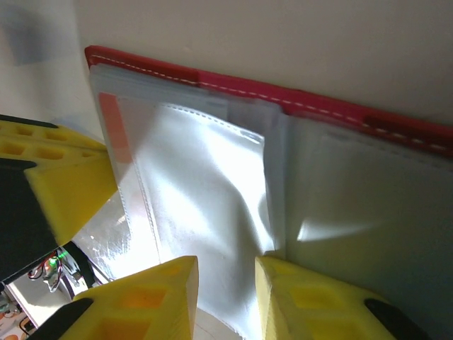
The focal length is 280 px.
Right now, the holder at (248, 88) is 6 cm from the gripper tips.
